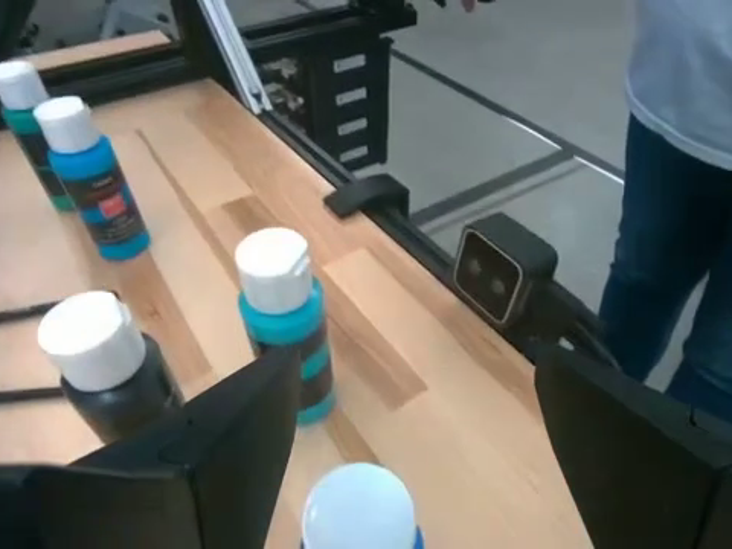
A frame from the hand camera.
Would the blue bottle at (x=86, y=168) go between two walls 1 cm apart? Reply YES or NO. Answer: NO
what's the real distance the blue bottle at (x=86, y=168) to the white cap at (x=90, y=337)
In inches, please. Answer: 6.6 in
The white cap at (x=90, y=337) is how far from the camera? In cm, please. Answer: 15.4 cm
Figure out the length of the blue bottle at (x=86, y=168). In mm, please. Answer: 101 mm
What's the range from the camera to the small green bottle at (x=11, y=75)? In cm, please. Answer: 30.3 cm
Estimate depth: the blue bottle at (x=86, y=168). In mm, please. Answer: 280 mm
